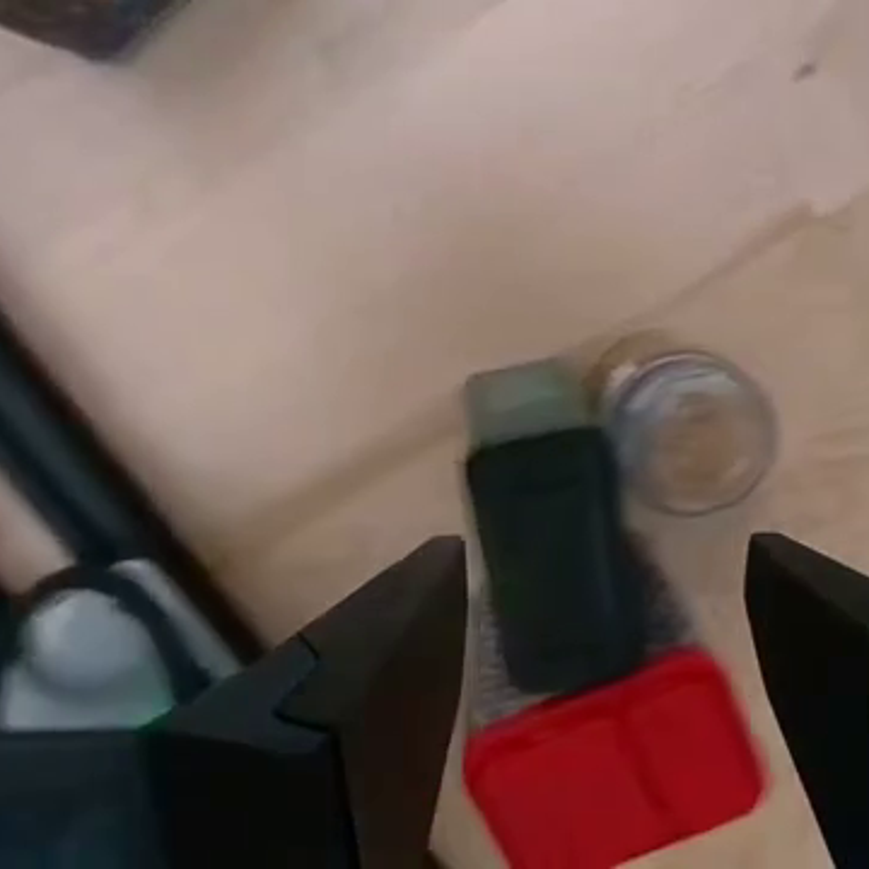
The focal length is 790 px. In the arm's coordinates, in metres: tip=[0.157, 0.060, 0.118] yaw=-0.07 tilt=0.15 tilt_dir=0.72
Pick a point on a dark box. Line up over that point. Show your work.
Dark box: at (556, 553)
Spot straight below the gripper: (552, 481)
Error right in the picture ≈ 0.001 m
Error up in the picture ≈ -0.015 m
Picture right, in the arm's axes = (cos(yaw), sin(yaw)) = (cos(-0.07), sin(-0.07)) = (0.998, -0.070)
Picture up, in the arm's axes = (-sin(yaw), cos(yaw)) = (0.070, 0.998)
Move = error right × picture right + error up × picture up = 0.001 × (0.998, -0.070) + (-0.015) × (0.070, 0.998) = (0.000, -0.015) m
New position = tip + move = (0.157, 0.060) + (0.000, -0.015) = (0.157, 0.045) m
Distance to move = √(0.000² + (-0.015)²) = 0.015 m
Already lined up (within 0.02 m)? 0.015 < 0.02, so yes
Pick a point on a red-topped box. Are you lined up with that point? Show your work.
Red-topped box: at (619, 754)
Spot straight below the gripper: (552, 481)
Error right in the picture ≈ 0.016 m
Error up in the picture ≈ -0.064 m
Picture right, in the arm's axes = (cos(yaw), sin(yaw)) = (cos(-0.07), sin(-0.07)) = (0.998, -0.070)
Picture up, in the arm's axes = (-sin(yaw), cos(yaw)) = (0.070, 0.998)
Move = error right × picture right + error up × picture up = 0.016 × (0.998, -0.070) + (-0.064) × (0.070, 0.998) = (0.011, -0.065) m
New position = tip + move = (0.157, 0.060) + (0.011, -0.065) = (0.168, -0.005) m
Distance to move = √(0.011² + (-0.065)²) = 0.066 m
Lined up (within 0.02 m)? 0.066 ≥ 0.02, so no
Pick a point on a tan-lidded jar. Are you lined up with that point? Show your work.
Tan-lidded jar: at (686, 433)
Spot straight below the gripper: (552, 481)
Error right in the picture ≈ 0.035 m
Error up in the picture ≈ 0.002 m
Picture right, in the arm's axes = (cos(yaw), sin(yaw)) = (cos(-0.07), sin(-0.07)) = (0.998, -0.070)
Picture up, in the arm's axes = (-sin(yaw), cos(yaw)) = (0.070, 0.998)
Move = error right × picture right + error up × picture up = 0.035 × (0.998, -0.070) + 0.002 × (0.070, 0.998) = (0.035, 0.000) m
New position = tip + move = (0.157, 0.060) + (0.035, 0.000) = (0.192, 0.060) m
Distance to move = √(0.035² + 0.000²) = 0.035 m
Lined up (within 0.02 m)? 0.035 ≥ 0.02, so no
